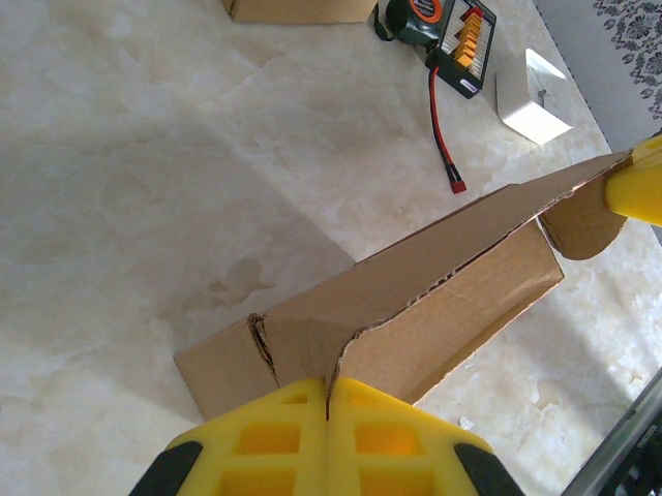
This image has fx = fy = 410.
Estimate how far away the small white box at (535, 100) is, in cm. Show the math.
Physical span ≈ 10.4 cm
Opposite edges: (507, 63), (560, 133)
Apparent span = √((560 - 507)² + (133 - 63)²) = 88 px
Depth = focal length × physical span / apparent span = 410 × 10.4 / 88 = 48.5 cm
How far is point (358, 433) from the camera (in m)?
0.07
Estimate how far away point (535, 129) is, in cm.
47.4
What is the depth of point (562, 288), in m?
0.44
